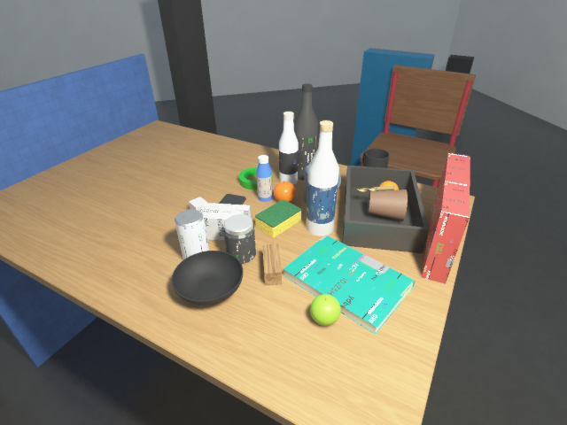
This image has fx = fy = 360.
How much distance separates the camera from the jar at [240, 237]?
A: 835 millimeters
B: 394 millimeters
A

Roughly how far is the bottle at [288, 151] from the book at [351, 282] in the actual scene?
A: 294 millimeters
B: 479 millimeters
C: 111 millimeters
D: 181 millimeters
B

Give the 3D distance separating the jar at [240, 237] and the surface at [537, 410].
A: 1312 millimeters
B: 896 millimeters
A

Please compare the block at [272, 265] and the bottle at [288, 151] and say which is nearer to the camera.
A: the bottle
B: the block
B

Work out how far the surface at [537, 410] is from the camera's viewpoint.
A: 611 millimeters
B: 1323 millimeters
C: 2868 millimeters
B

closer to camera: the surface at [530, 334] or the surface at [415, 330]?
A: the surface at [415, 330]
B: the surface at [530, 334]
A

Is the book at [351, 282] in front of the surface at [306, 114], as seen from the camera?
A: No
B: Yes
B

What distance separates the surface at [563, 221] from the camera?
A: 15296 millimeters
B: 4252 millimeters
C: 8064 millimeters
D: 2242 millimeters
D

